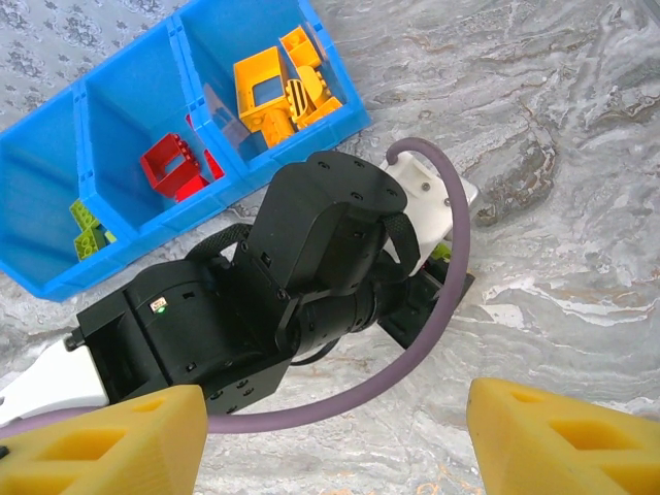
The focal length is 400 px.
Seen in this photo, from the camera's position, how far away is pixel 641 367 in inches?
11.95

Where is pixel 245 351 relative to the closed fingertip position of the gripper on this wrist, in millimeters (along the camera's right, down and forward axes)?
(-40, 12, 91)

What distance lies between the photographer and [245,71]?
0.54 m

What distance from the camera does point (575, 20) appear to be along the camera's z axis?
423 mm

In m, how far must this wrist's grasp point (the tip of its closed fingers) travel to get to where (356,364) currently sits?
0.30

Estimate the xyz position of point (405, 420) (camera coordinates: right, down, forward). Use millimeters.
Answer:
(65, 150, 350)

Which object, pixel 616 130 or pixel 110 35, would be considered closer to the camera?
pixel 616 130

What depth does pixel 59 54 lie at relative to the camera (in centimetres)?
61.9

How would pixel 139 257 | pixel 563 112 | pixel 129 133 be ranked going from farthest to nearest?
pixel 129 133
pixel 139 257
pixel 563 112

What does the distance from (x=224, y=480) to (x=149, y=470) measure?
0.38 meters

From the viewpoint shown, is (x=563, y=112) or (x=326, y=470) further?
(x=563, y=112)

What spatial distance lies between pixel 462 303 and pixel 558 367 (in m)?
0.09

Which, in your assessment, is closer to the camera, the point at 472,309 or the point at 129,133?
the point at 472,309

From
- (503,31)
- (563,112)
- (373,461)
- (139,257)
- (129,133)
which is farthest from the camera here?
(129,133)

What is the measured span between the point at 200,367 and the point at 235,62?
0.50 m

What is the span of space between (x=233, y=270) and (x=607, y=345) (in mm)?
296

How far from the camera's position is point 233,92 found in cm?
54.9

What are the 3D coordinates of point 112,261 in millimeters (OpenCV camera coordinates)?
(-265, 16, 486)

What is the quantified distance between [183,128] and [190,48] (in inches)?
5.56

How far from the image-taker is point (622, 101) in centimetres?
37.6

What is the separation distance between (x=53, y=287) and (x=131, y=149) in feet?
0.67

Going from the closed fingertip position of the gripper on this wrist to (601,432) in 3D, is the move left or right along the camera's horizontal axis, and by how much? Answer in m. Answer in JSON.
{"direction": "right", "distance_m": 0.046}

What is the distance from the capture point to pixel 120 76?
526 millimetres

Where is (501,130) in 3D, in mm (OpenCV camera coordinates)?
(174, -120, 410)

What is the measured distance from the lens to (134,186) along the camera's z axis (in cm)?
50.9

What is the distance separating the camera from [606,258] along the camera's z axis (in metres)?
0.34

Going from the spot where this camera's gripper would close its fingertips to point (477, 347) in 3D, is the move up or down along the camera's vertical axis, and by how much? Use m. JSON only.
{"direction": "down", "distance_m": 0.051}
